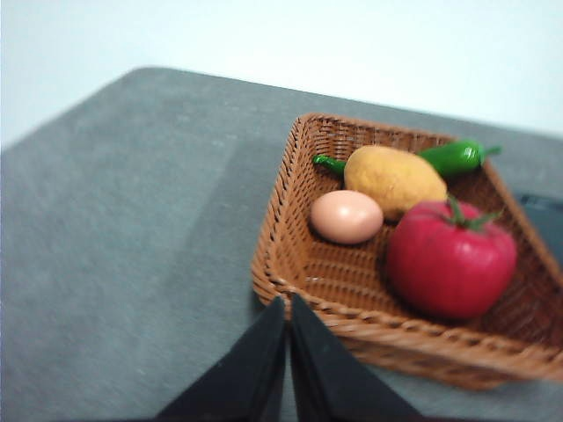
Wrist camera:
(1) After a quarter turn to the left, which edge would the orange round fruit at pixel (393, 179) be closer to, the bottom or top?
Solution: top
(2) If I poke the orange round fruit at pixel (393, 179) on its left side, will it slide toward the centre of the photo?
Solution: no
(3) If the arm adds an item to the left end of the row formed by the tomato at pixel (450, 260) and the egg at pixel (346, 216), which one does it go next to, the egg at pixel (346, 216) or the tomato at pixel (450, 260)?
Solution: the egg
(4) Always grabbing the leftmost remaining item in view, which of the egg at pixel (346, 216) or the green pepper at pixel (453, 157) gets picked second?
Solution: the green pepper
(5) If this photo were printed on thin paper and viewed from the front, which side would the tomato at pixel (450, 260) be on, left or right?
Solution: right
